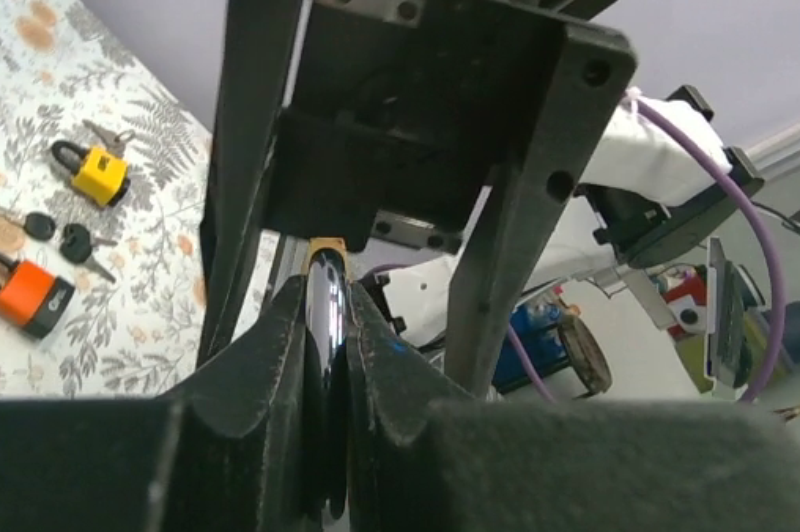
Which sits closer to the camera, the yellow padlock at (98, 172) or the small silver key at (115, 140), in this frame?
the yellow padlock
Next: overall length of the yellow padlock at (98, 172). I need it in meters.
about 0.072m
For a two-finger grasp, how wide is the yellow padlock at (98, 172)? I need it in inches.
about 1.7in
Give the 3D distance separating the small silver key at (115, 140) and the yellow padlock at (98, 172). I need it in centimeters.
about 9.1cm
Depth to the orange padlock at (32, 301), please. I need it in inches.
about 16.5in
